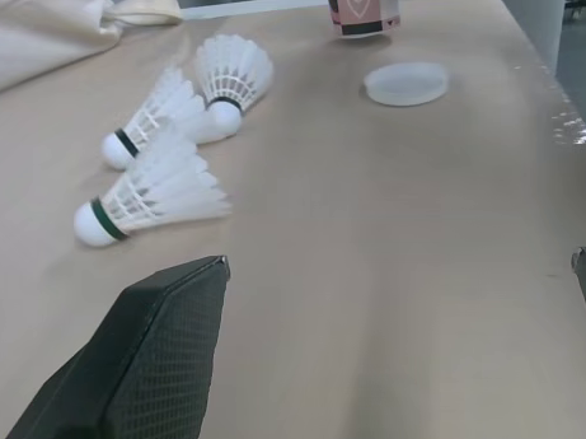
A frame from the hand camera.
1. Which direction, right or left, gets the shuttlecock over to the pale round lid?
Right
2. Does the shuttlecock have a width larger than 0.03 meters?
Yep
